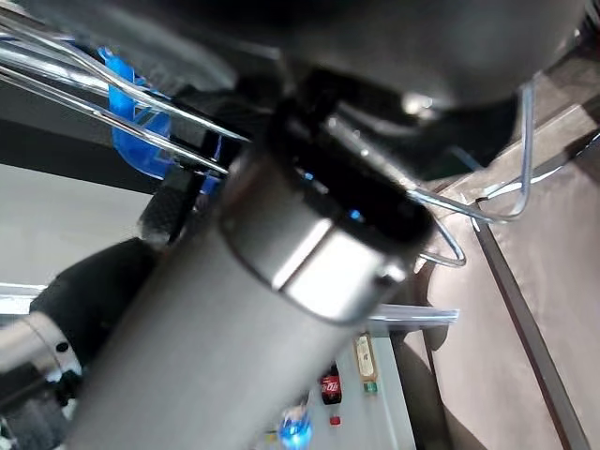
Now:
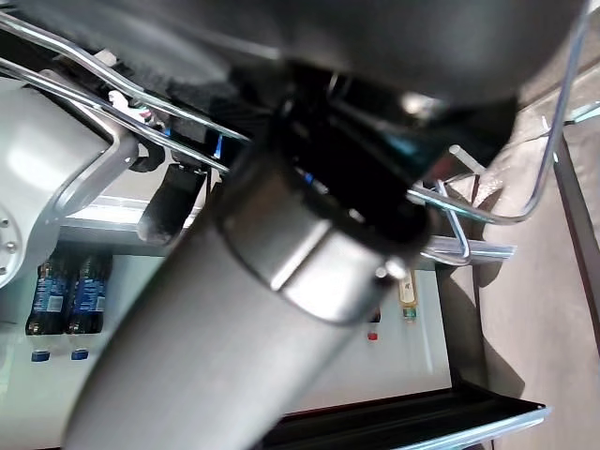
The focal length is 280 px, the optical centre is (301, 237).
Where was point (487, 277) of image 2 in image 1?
[437, 340]
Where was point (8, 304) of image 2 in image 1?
out of view
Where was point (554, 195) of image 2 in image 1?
[482, 259]
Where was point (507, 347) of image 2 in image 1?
[467, 413]
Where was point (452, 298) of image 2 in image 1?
[408, 365]
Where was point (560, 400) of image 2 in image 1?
out of view
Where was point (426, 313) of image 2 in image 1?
[386, 386]
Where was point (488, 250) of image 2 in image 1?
[435, 315]
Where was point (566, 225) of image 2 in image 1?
[497, 287]
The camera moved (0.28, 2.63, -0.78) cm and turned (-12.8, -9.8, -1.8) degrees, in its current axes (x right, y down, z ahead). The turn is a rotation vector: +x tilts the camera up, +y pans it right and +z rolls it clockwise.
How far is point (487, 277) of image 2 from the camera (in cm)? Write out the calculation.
In image 1: (437, 340)
Lens distortion: small
Corrected for the turn = (437, 340) rotated by (12.8, 9.8, 1.8) degrees = (489, 285)
Parallax in y = 285 - 277 = 8 px, too small to triangulate
Depth by eye ≈ 100.0 cm
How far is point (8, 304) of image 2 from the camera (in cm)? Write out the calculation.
In image 1: out of view, so can't triangulate
Depth by eye ≈ 55.5 cm
